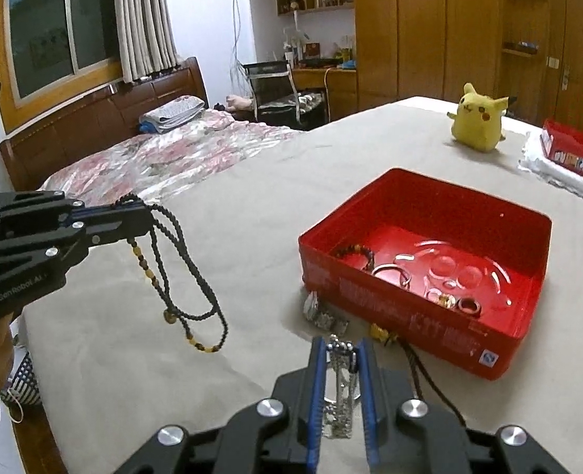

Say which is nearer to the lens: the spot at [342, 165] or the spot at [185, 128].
It's the spot at [342, 165].

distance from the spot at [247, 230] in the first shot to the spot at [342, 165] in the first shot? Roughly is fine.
Roughly 263 millimetres in a straight line.

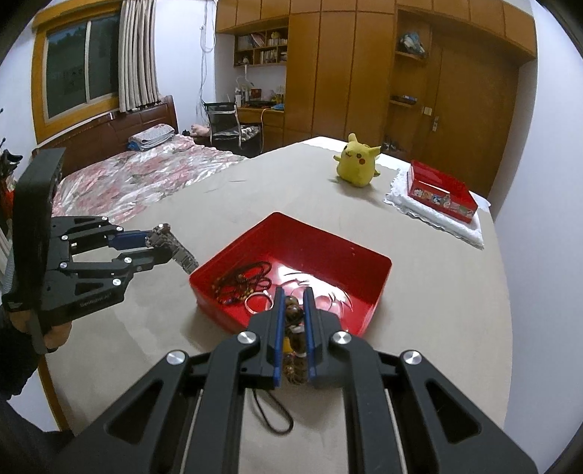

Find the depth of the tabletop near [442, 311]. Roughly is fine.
Approximately 351 millimetres.

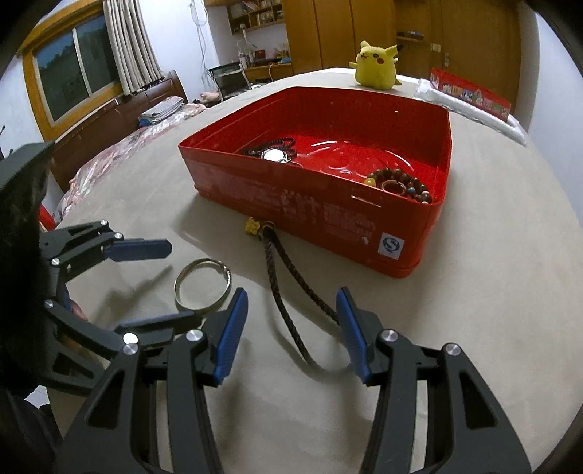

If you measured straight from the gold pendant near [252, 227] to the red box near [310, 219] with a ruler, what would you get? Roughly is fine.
Somewhere around 54 millimetres.

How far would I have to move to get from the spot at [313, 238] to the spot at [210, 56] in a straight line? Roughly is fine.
~3362 millimetres

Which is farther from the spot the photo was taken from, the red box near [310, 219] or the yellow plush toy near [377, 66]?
My answer is the yellow plush toy.

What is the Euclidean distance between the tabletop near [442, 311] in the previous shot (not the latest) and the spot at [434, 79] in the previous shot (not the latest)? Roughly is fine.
Best guess: 2525 millimetres.

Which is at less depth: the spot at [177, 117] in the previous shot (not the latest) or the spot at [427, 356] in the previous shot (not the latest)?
The spot at [427, 356] in the previous shot (not the latest) is nearer.

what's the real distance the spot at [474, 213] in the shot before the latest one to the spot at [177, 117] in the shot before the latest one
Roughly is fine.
About 3060 millimetres.

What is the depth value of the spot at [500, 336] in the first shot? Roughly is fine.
That's 210 millimetres.

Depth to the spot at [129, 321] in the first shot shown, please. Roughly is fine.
Roughly 368 millimetres.

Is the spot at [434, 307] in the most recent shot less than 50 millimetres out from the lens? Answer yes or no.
no

